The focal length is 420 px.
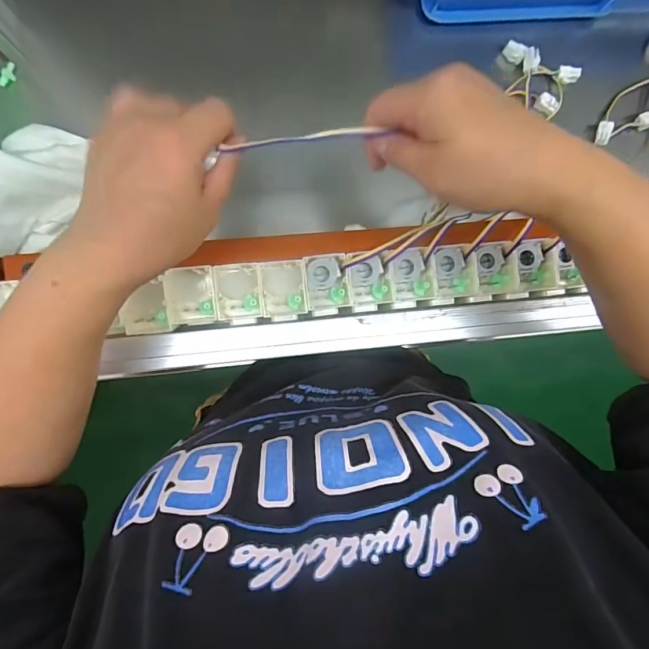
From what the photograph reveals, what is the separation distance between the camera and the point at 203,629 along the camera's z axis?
6.47 inches

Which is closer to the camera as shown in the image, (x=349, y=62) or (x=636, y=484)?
(x=636, y=484)

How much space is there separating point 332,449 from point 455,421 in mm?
72

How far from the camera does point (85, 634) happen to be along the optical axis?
170 mm

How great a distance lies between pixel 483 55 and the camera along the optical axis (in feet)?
1.68

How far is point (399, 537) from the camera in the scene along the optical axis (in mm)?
196

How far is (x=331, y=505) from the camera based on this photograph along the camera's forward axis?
0.21m

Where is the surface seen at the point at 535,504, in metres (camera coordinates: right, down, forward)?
(0.096, 0.082, 0.192)

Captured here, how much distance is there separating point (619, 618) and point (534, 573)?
2.9cm

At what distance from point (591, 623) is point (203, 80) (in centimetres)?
78.9

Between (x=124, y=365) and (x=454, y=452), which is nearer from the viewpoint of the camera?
(x=454, y=452)

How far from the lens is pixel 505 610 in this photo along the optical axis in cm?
16.6

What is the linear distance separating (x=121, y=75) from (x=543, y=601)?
2.435ft

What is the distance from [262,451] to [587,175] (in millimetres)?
220

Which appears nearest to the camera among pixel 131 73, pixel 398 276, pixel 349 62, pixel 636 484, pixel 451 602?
pixel 451 602

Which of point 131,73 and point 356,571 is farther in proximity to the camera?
point 131,73

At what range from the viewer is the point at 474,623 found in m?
0.17

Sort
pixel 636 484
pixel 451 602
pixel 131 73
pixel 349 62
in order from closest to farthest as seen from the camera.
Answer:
1. pixel 451 602
2. pixel 636 484
3. pixel 131 73
4. pixel 349 62

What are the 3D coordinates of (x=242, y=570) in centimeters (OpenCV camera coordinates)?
(-3.6, 10.8, 18.5)

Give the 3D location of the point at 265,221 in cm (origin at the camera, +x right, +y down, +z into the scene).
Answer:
(-10.2, -17.6, 72.2)

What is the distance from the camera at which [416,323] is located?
36.7cm

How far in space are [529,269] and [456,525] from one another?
246 millimetres

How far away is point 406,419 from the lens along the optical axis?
0.805 ft
